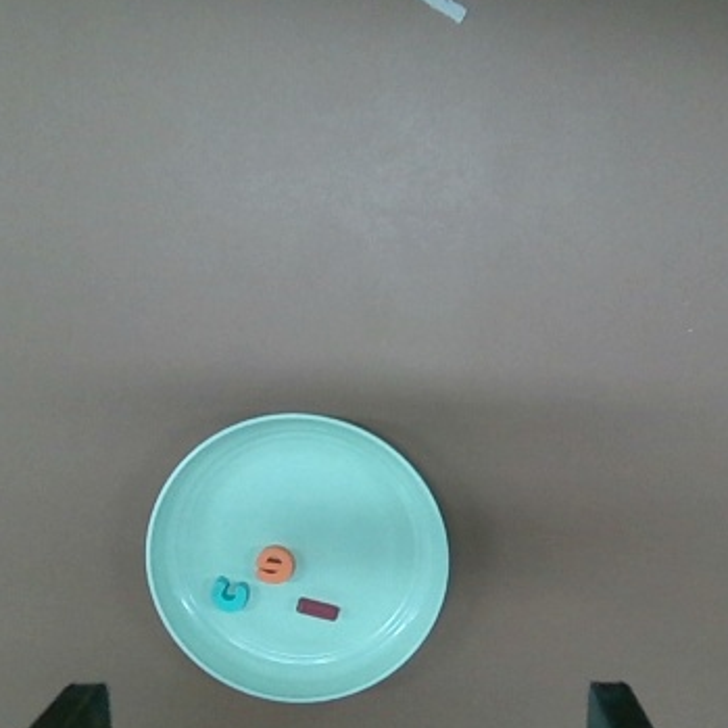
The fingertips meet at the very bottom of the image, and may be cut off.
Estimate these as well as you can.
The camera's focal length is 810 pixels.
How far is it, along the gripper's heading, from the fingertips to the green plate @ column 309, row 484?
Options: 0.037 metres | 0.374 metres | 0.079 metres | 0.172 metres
0.374 metres
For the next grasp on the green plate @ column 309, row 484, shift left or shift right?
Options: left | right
left
